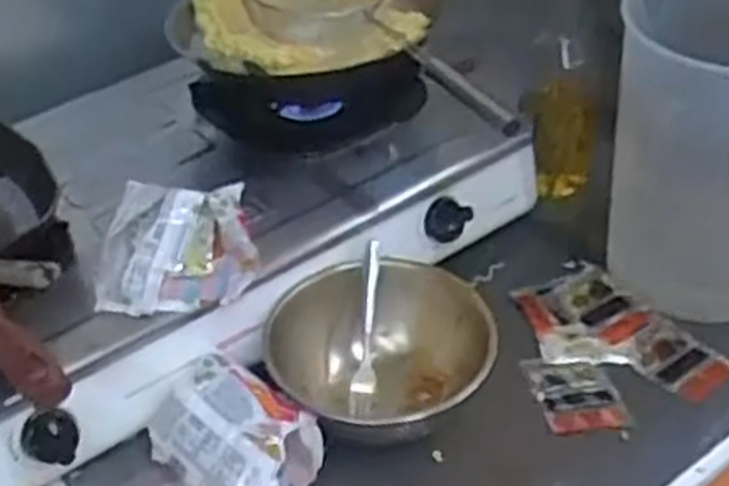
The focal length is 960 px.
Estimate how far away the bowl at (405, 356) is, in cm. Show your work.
Edge pixels: (261, 351), (498, 351)
Actual span ≈ 20.4 cm
Span in the image = 498 − 261 = 237 px
Distance from the camera = focal length × actual span ÷ span in the image = 960 × 20.4 ÷ 237 = 82.6 cm
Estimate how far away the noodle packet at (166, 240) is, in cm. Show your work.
Edge pixels: (98, 260), (258, 258)
Actual span ≈ 14.2 cm
Span in the image = √((258 − 98)² + (260 − 258)²) = 160 px
Distance from the camera = focal length × actual span ÷ span in the image = 960 × 14.2 ÷ 160 = 85.2 cm
